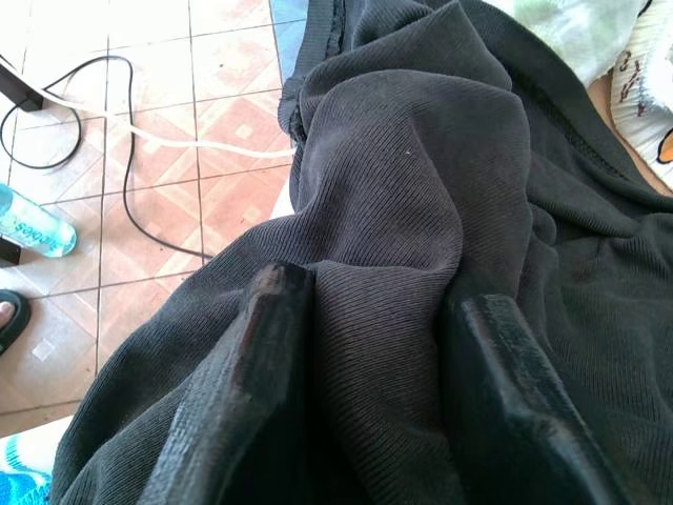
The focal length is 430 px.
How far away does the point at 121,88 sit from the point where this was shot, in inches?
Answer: Roughly 37.5 in.
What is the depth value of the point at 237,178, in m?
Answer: The point at 237,178 sits about 0.862 m away.
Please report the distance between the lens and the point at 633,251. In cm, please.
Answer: I'd say 14.0 cm.
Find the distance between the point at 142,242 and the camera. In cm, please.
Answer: 82.4 cm.
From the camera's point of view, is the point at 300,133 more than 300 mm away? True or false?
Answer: false
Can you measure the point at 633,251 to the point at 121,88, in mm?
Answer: They're about 1053 mm apart.
